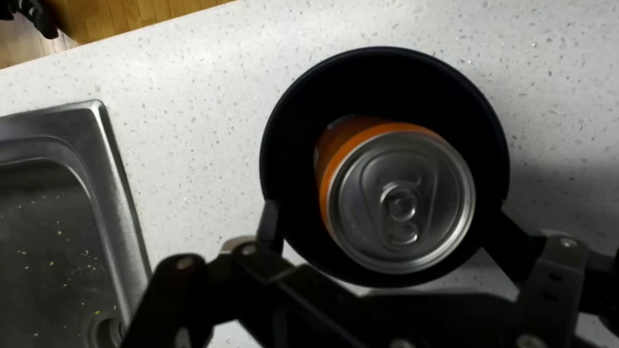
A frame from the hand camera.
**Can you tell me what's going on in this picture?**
A dark gripper is positioned at a black bowl holding an orange can, on a speckled white counter beside a metal sink.

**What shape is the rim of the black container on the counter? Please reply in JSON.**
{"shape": "round"}

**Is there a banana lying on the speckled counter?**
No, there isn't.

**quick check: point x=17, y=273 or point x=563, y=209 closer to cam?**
point x=563, y=209

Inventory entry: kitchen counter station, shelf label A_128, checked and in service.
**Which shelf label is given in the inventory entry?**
A_128

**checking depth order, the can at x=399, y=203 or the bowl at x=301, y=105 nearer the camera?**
the can

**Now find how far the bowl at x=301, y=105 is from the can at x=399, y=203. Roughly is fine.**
7 centimetres

